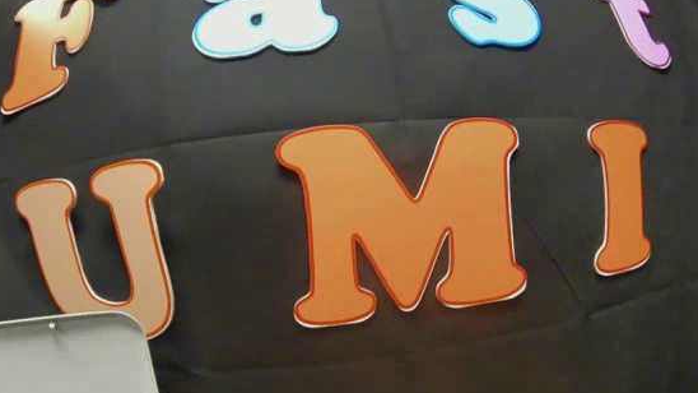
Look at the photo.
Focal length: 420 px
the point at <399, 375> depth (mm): 607
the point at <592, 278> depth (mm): 659
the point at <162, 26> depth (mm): 640
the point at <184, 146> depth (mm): 601
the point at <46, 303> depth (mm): 585
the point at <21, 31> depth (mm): 619
